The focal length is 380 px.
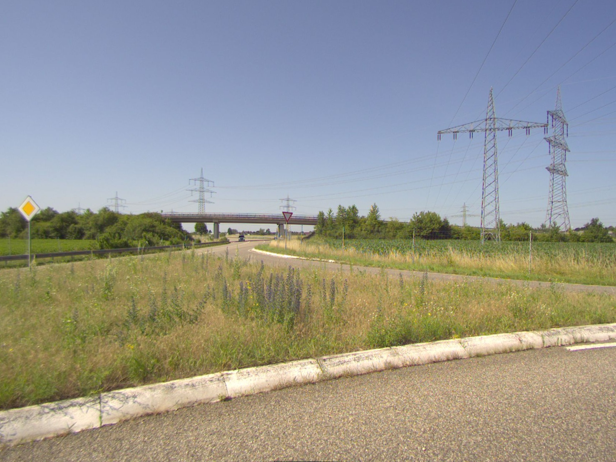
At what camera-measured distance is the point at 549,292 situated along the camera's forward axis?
7538 millimetres

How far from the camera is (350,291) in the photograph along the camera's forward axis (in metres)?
8.13

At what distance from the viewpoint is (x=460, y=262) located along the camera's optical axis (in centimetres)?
1774

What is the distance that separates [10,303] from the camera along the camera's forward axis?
6.12 metres

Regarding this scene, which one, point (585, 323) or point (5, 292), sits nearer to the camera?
point (585, 323)

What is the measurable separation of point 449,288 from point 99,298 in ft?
21.1

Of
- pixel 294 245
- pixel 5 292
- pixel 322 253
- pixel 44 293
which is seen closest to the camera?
pixel 44 293

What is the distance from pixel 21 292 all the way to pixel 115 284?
1.74 metres

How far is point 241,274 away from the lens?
10.3m

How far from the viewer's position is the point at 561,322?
19.2 ft

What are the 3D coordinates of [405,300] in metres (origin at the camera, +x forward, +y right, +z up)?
(6.84, 1.77, -1.20)

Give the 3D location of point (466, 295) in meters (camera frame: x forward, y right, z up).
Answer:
(7.28, 3.04, -1.19)

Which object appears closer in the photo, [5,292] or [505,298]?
[505,298]

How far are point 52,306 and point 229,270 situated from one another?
499 cm

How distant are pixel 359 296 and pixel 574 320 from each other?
3530 millimetres

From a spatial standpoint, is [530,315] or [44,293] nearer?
[530,315]

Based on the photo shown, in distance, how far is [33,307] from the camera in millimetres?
6071

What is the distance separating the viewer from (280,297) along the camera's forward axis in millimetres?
5509

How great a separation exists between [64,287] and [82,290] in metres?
0.92

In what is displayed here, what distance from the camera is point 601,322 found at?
596 centimetres

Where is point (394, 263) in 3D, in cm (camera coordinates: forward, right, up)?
(1862, 426, -152)

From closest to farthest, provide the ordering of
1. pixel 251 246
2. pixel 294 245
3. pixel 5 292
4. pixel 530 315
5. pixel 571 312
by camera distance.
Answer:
pixel 530 315
pixel 571 312
pixel 5 292
pixel 294 245
pixel 251 246

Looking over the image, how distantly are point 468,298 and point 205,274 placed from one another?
6.19 m
